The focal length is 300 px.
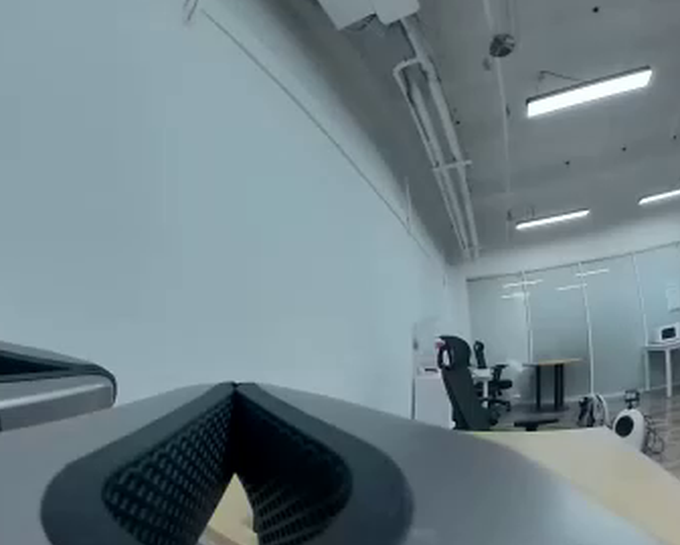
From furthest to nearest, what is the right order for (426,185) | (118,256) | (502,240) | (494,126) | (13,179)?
(502,240), (426,185), (494,126), (118,256), (13,179)

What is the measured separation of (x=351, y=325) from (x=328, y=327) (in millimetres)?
238

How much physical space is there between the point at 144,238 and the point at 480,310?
17.948 ft

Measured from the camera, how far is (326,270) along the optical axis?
1.32 metres

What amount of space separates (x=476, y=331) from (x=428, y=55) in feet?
14.56

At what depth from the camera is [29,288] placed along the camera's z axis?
0.33 metres

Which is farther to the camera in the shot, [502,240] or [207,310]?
[502,240]

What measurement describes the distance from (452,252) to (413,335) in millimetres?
3390

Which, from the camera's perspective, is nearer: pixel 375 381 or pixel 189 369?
pixel 189 369

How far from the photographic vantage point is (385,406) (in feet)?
6.17

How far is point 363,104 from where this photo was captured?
7.796 feet

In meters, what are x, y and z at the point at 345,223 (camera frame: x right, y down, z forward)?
(0.030, -0.244, 1.570)

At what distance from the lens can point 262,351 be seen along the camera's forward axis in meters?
0.88

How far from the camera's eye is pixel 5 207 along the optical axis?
11.53 inches

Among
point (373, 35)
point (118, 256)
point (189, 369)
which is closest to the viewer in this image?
point (118, 256)

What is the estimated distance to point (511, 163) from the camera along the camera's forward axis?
13.462 ft

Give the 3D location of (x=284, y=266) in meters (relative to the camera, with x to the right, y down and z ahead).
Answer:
(-0.186, -0.019, 1.031)

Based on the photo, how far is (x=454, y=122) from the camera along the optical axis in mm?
3315

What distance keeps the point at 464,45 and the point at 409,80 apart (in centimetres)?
95.5

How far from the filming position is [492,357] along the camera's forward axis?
500.3cm

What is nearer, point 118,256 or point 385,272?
point 118,256

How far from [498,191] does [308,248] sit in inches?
184.98

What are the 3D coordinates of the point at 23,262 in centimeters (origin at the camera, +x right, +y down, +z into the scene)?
(-50.3, 0.2, 32.6)
